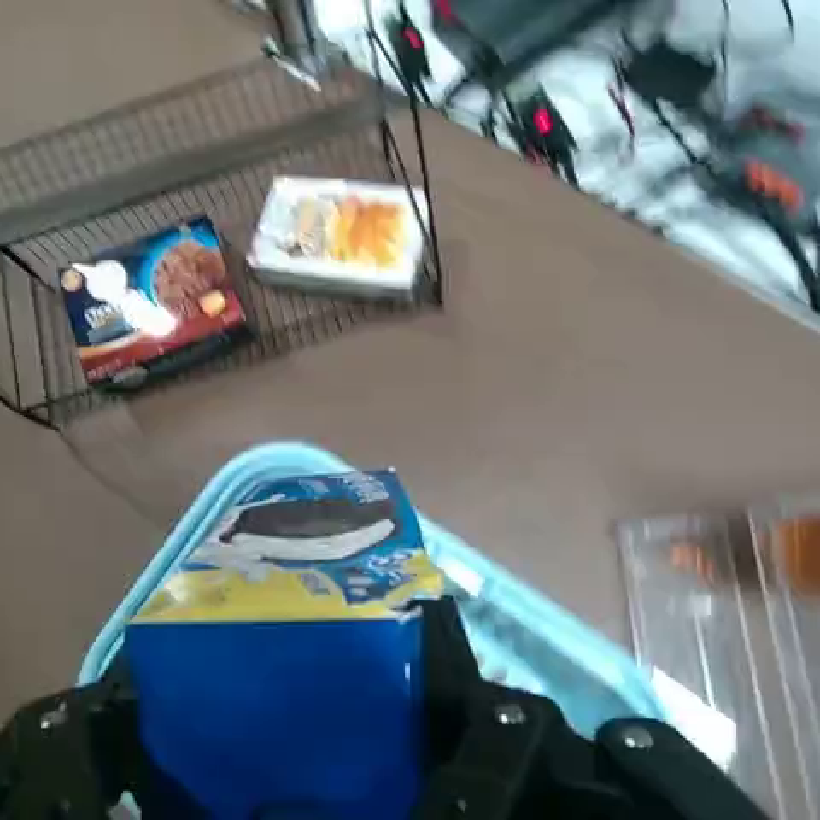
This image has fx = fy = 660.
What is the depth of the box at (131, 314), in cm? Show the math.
Real size ≈ 15.3 cm
Endpoints: (73, 336), (228, 278)
Size in the image = sqrt((228 - 73)^2 + (336 - 278)^2) = 165 px
Depth = focal length * real size / size in the image = 660 * 15.3 / 165 = 61.2 cm
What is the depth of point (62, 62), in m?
0.79
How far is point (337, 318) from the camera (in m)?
0.64
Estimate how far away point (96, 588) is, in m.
0.60
